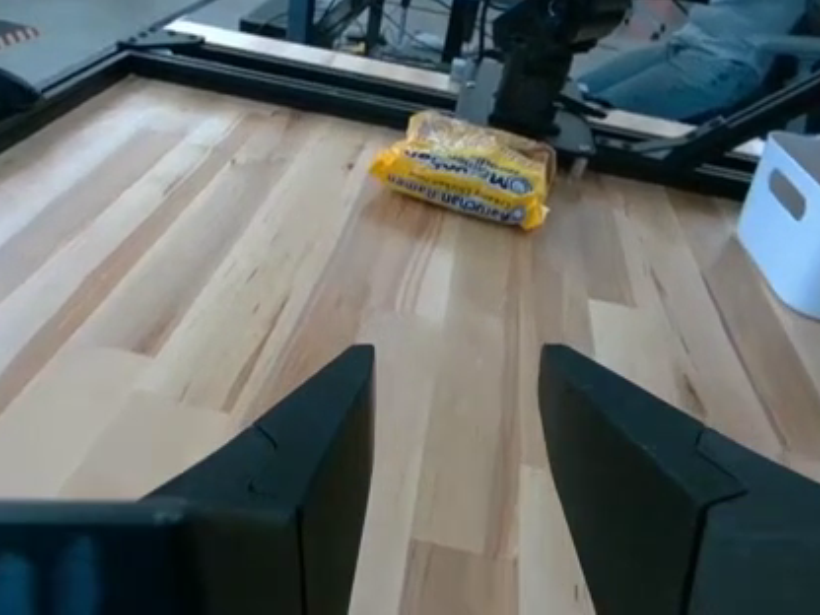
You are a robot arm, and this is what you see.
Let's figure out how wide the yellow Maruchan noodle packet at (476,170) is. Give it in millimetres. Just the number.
116

